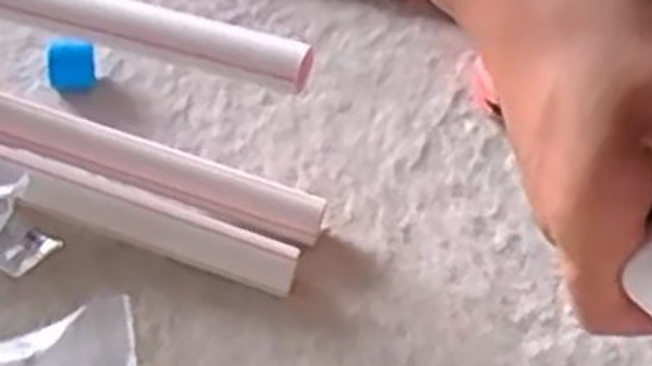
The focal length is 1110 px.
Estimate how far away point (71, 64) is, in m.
0.499
